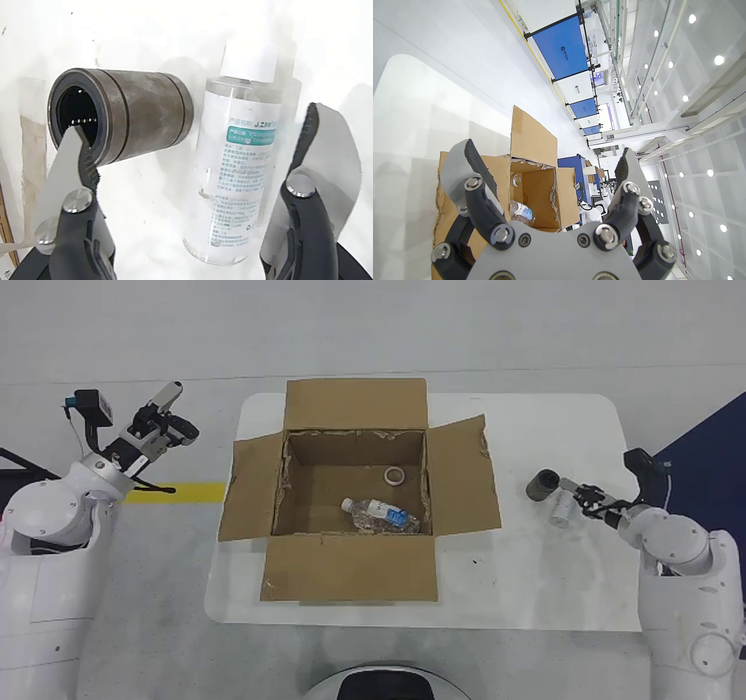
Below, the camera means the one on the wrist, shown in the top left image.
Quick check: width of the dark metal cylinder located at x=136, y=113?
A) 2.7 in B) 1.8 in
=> B
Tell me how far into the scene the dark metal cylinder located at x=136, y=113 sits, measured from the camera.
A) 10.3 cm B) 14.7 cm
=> B
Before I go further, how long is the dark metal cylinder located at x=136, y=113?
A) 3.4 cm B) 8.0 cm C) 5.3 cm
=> B
